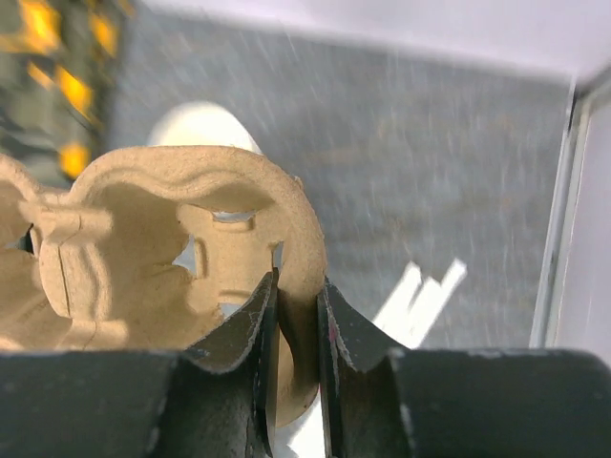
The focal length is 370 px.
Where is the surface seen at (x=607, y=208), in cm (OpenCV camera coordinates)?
(31.5, -2.2, 38.3)

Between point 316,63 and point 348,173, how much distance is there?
0.496ft

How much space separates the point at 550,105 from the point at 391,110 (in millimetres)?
189

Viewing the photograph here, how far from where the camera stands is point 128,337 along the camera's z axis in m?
0.158

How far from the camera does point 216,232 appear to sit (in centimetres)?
17.0

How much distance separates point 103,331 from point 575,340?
1.411 ft

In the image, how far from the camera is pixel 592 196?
409mm

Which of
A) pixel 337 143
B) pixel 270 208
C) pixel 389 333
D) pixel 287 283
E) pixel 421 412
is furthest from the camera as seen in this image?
pixel 337 143

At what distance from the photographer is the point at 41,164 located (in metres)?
0.446

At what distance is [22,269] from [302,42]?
418mm

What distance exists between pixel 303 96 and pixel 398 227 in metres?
0.201

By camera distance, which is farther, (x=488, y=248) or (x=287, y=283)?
(x=488, y=248)

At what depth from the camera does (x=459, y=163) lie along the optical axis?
1.448 feet

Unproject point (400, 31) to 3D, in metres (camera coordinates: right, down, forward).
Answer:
(0.118, -0.243, 0.453)

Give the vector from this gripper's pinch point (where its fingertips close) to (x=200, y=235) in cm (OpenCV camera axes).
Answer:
(-4.6, -1.8, 2.4)

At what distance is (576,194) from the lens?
0.429 metres

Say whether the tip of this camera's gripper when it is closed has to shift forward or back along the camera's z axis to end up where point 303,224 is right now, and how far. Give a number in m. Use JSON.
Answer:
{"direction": "back", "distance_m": 0.035}

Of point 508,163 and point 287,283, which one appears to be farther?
point 508,163

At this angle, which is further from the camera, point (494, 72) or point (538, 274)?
point (494, 72)

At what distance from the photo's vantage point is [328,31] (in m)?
0.478

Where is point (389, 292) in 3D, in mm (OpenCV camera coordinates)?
(98, 71, 424)

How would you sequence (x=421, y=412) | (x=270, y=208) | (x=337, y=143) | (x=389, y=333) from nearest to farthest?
(x=421, y=412), (x=270, y=208), (x=389, y=333), (x=337, y=143)

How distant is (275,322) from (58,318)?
145mm

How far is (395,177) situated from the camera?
17.47 inches

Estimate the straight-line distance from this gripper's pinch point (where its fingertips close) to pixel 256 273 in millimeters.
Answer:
27

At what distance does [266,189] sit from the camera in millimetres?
115

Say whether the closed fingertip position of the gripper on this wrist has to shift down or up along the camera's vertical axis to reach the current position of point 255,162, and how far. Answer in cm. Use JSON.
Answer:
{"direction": "up", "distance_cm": 4.1}
